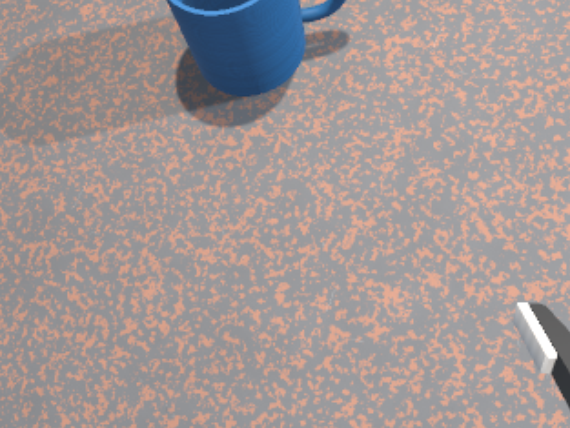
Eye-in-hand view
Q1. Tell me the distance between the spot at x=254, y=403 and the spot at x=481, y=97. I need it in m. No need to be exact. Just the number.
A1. 0.25

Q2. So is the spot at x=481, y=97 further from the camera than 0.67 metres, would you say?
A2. No.

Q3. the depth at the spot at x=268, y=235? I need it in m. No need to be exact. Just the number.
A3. 0.42

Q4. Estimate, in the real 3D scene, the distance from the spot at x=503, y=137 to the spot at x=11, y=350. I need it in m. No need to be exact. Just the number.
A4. 0.36

